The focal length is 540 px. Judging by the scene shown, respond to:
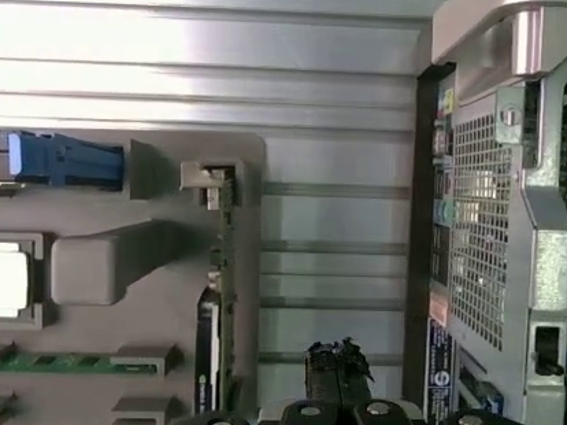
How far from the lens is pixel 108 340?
1.248 feet

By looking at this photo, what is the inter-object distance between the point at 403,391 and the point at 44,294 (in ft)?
0.84

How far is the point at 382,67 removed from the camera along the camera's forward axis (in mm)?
371

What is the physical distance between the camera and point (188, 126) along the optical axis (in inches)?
14.88

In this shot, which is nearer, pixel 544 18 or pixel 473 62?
pixel 544 18

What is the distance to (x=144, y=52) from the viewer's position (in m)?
0.38

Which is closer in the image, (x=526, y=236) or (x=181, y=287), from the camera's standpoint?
(x=526, y=236)

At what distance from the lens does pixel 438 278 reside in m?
0.34

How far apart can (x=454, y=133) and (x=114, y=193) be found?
21.2cm

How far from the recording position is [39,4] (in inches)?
14.83

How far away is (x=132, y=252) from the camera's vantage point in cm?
27.0

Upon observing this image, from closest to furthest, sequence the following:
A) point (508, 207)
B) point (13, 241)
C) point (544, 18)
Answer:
1. point (544, 18)
2. point (508, 207)
3. point (13, 241)

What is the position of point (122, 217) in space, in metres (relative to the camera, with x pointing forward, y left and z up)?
(0.376, 0.110, -0.003)

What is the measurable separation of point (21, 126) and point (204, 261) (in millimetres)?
158

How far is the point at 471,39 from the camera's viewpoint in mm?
261

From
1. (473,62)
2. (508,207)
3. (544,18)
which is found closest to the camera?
(544,18)

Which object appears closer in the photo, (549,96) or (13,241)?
(549,96)

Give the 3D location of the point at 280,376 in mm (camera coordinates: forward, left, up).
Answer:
(385, 2, -116)

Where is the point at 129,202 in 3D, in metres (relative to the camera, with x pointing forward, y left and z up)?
(0.376, 0.105, 0.007)

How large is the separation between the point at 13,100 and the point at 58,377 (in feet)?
0.64

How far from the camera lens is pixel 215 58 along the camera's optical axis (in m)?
0.37

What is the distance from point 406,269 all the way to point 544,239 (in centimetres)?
17.5

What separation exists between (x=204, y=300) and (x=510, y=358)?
16.3 cm
